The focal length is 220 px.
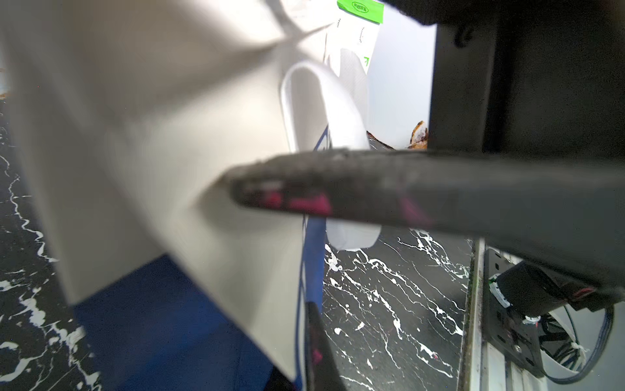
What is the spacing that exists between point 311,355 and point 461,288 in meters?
0.390

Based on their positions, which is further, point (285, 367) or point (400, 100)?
point (400, 100)

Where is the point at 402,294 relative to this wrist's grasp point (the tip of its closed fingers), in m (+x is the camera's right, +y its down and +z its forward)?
(0.136, 0.086, 0.211)

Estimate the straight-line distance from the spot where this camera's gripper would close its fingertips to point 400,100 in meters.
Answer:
0.654

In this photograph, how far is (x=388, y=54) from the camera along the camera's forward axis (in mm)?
592

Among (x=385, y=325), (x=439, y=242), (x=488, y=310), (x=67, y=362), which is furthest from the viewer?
(x=439, y=242)

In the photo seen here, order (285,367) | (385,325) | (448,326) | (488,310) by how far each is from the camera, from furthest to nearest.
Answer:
(488,310) → (448,326) → (385,325) → (285,367)

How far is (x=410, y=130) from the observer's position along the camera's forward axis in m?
0.628

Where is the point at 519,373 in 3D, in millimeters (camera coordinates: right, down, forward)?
(272, 218, 277)

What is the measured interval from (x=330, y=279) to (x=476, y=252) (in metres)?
0.331

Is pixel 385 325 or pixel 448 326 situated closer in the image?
pixel 385 325

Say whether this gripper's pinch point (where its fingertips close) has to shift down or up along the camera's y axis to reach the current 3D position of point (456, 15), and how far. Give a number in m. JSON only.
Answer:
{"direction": "up", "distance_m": 0.095}

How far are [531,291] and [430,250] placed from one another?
0.427 feet

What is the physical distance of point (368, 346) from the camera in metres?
0.245

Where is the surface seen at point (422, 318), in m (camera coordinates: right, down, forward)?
(0.155, 0.159, 0.290)

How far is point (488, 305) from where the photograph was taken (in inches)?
12.82

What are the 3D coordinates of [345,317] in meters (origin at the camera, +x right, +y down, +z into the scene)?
(0.047, 0.141, 0.258)

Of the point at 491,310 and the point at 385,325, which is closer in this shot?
the point at 385,325

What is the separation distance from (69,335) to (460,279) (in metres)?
0.488

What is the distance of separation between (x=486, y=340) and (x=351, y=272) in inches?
7.85

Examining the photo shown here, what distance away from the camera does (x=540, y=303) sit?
30.3 centimetres

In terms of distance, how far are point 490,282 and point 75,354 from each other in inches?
20.53

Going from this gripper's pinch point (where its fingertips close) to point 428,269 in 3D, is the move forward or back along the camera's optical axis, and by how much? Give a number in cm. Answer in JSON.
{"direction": "forward", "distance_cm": 26.0}

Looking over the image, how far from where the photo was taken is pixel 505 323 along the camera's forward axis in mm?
313

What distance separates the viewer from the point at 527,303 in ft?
1.027

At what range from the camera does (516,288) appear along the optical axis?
0.321 metres

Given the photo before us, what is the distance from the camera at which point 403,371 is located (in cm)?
23.8
